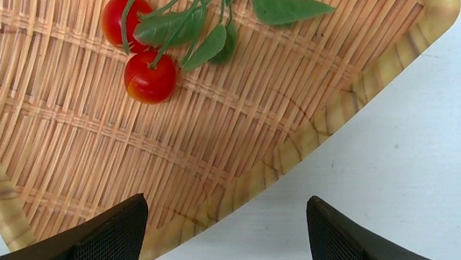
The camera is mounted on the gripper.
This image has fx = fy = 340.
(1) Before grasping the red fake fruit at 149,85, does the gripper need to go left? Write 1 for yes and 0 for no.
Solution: 1
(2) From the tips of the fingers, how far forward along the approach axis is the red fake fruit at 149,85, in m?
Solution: Looks like 0.042 m.
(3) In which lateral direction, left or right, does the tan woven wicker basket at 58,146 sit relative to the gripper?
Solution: For the tan woven wicker basket at 58,146, it's left.
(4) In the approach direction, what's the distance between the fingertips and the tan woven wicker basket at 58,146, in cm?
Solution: About 3.6 cm along the axis.
